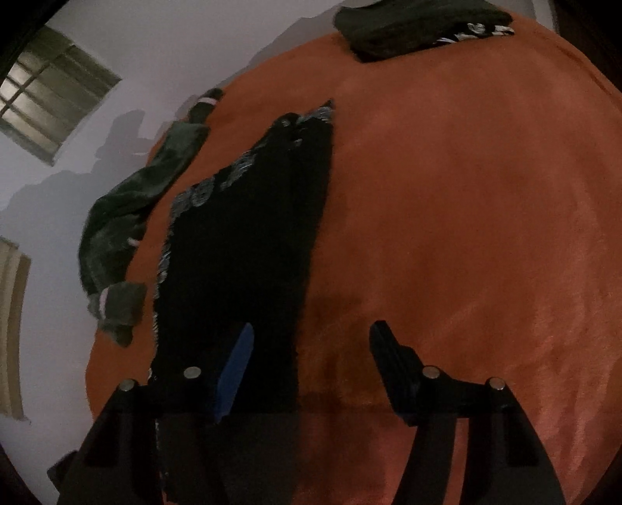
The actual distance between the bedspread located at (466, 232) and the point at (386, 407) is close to 5 in.
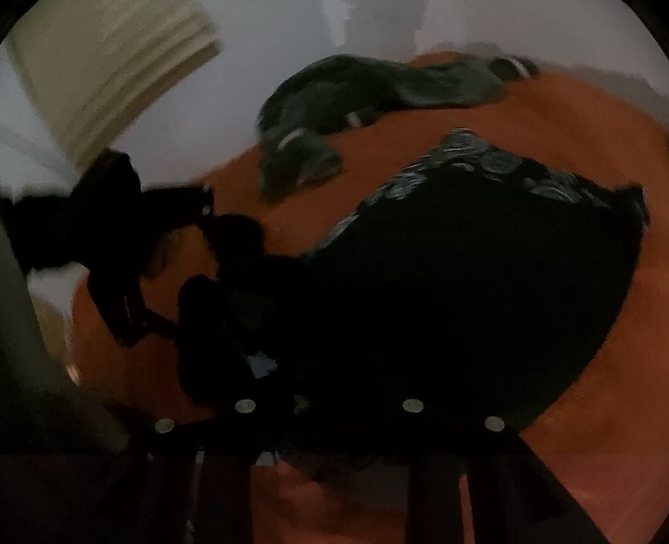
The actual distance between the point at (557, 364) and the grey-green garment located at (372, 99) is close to 24 in.
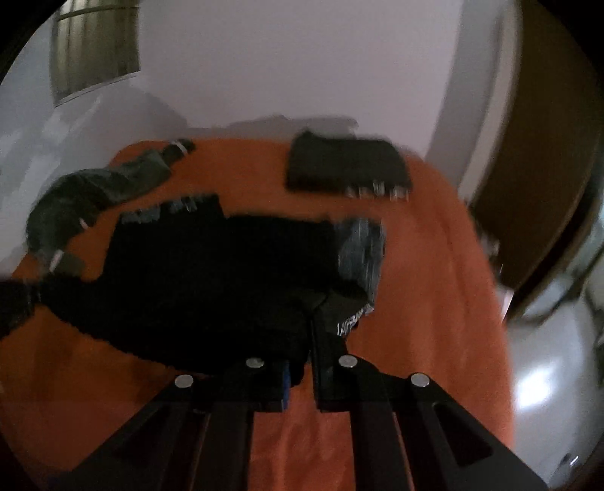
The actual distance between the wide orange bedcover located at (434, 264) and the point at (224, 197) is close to 21 in.
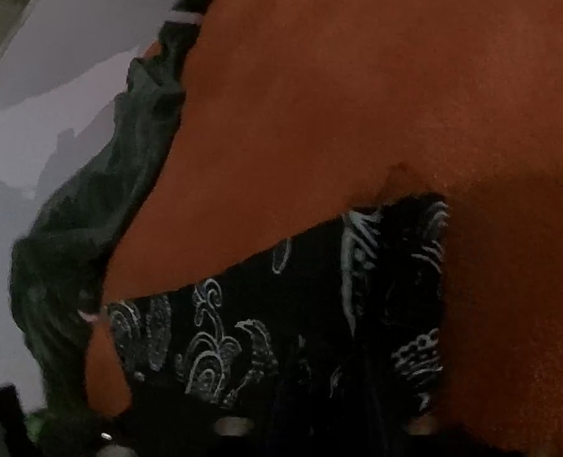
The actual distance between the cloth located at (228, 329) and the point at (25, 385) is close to 41 in.
